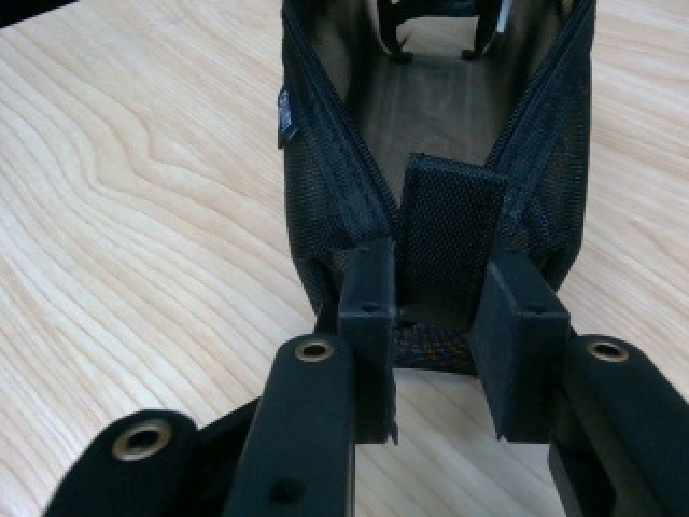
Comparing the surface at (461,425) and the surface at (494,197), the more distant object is the surface at (461,425).
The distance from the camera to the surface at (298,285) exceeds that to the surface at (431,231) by 0.089 metres.
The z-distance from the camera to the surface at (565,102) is 0.102 metres.
